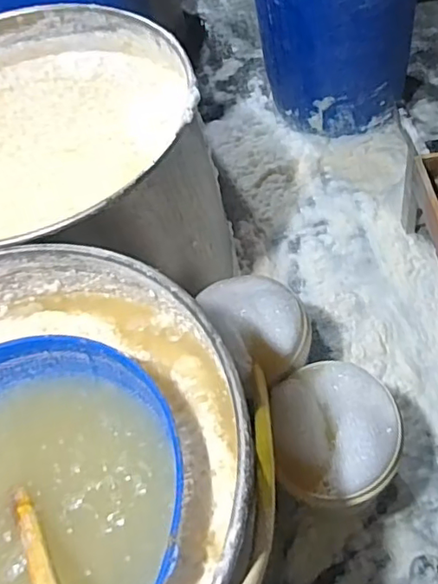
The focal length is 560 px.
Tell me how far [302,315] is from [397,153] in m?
1.030

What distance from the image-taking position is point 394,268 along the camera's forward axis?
1826 mm

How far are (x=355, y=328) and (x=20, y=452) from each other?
41.03 inches

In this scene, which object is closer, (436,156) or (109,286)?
(109,286)

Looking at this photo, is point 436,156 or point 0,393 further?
point 436,156

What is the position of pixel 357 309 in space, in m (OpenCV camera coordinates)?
(0.456, 0.050, 1.786)

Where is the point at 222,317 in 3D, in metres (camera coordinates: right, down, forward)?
(0.015, 0.055, 1.423)

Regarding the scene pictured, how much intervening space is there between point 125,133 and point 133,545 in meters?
0.862

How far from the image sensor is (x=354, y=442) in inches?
47.12

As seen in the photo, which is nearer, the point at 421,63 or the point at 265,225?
the point at 265,225

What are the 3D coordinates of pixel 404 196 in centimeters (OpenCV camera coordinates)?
(66.5, -34.5, 190.0)

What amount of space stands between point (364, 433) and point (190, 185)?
0.685m

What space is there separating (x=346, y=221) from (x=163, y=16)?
4.798 ft

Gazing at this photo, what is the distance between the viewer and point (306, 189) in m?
2.074

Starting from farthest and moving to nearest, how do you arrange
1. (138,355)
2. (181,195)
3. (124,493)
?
(181,195) > (138,355) > (124,493)

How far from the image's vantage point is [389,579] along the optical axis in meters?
1.399

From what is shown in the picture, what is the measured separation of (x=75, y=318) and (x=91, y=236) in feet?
0.538

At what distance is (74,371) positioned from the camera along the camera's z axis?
109.2 centimetres

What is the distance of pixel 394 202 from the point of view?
194.7 centimetres

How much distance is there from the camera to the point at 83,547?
3.117 ft

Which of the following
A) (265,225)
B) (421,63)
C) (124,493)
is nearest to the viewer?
(124,493)

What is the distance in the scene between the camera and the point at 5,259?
1.119m

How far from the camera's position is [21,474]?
1043mm
